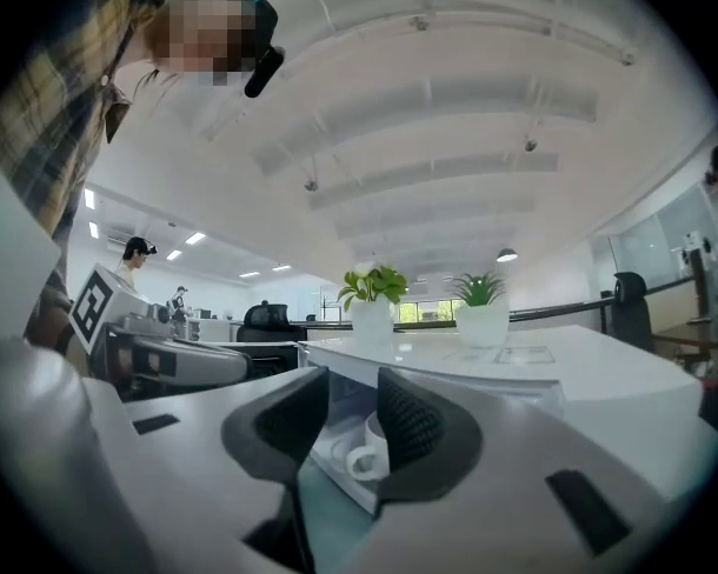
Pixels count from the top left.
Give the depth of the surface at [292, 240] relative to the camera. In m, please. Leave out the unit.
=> 3.40
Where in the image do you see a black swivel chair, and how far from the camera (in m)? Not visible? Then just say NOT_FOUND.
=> [261, 318], 1.07 m
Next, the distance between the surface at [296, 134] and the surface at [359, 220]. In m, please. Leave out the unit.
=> 2.44
